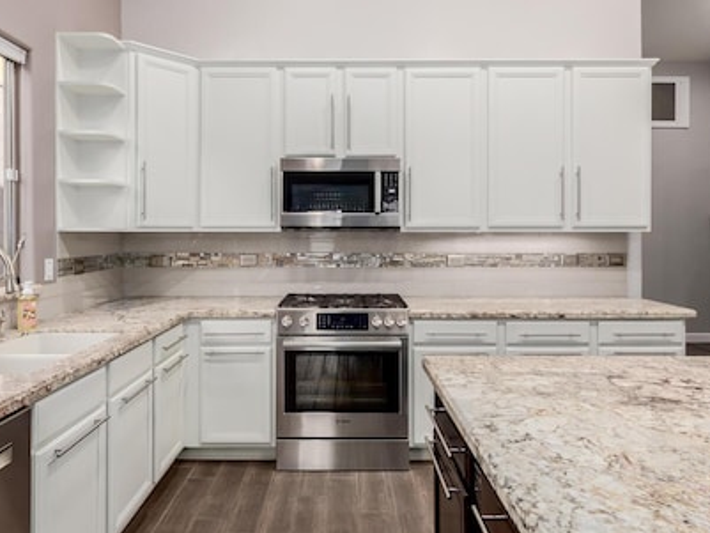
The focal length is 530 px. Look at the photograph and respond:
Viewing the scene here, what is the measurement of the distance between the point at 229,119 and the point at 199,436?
1.97m

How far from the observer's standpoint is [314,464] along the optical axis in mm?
3164

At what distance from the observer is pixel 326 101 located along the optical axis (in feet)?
11.2

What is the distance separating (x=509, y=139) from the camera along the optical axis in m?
3.46

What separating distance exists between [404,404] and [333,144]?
1.68 m

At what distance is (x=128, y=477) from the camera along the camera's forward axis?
2.39m

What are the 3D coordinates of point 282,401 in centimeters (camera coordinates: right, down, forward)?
(-43, 78, 315)

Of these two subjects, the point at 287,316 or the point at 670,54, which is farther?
the point at 670,54

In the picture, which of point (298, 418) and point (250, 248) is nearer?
point (298, 418)

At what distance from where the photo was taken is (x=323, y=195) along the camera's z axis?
3.43 m

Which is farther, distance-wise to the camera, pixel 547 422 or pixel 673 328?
pixel 673 328

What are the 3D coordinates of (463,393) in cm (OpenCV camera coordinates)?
(28, 33, 144)

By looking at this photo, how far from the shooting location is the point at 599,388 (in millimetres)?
1478

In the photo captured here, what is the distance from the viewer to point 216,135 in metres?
3.40

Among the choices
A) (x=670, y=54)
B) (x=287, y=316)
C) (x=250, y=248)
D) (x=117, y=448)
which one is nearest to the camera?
(x=117, y=448)

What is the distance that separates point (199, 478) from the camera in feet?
10.1

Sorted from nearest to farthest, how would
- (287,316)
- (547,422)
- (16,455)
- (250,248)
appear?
(547,422)
(16,455)
(287,316)
(250,248)

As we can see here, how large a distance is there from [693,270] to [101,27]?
6810 mm

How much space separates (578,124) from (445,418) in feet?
8.34

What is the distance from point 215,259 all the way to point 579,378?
9.10 feet

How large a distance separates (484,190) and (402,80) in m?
0.89

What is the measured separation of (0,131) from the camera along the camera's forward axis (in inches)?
102

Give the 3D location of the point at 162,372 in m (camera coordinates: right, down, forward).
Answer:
(-1.01, 0.55, 2.78)
